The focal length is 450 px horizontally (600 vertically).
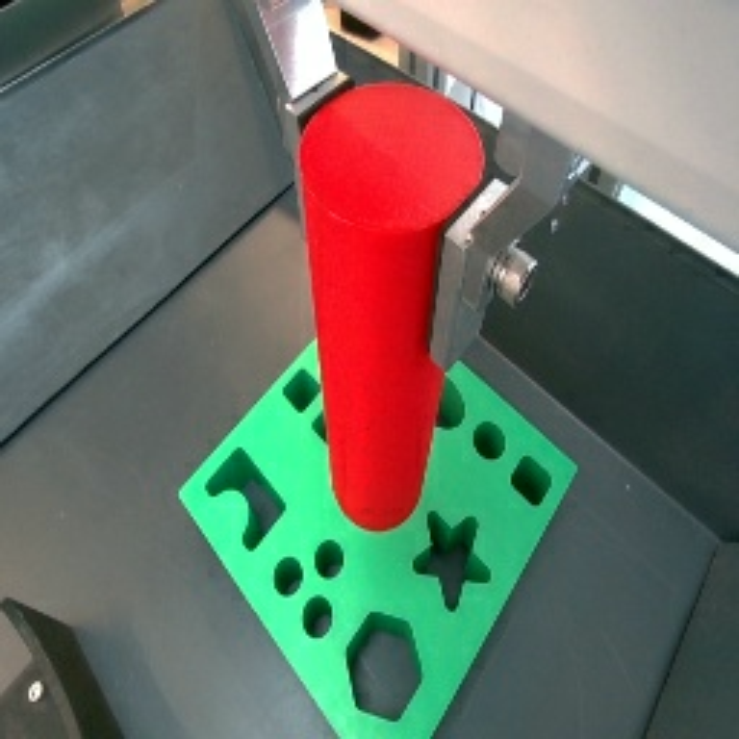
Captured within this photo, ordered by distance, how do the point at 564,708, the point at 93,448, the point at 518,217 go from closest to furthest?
the point at 518,217 < the point at 564,708 < the point at 93,448

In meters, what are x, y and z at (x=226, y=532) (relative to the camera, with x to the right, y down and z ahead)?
(-0.104, 0.094, 0.346)

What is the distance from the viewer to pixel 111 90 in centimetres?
46.7

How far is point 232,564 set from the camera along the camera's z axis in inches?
13.18

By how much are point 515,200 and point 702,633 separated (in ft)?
1.170

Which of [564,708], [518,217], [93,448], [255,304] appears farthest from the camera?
[255,304]

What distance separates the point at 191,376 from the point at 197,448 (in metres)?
0.065

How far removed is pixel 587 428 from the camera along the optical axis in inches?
16.69

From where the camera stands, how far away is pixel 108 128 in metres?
0.470

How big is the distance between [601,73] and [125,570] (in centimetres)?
43.1

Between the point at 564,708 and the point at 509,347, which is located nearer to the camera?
the point at 564,708

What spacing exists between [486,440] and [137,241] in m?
0.401

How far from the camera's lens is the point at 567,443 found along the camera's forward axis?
1.373ft

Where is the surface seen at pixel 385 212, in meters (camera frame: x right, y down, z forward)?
(0.006, -0.029, 0.111)

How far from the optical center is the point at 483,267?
0.108 metres

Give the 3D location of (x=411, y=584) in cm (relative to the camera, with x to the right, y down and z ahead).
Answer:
(3.6, 11.7, 32.4)

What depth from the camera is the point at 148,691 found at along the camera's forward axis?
0.345 metres

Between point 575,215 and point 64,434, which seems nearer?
point 575,215

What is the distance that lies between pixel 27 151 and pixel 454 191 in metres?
0.478

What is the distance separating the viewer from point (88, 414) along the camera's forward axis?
0.453 m

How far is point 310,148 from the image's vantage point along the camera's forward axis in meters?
0.122

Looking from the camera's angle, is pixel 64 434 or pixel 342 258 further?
pixel 64 434
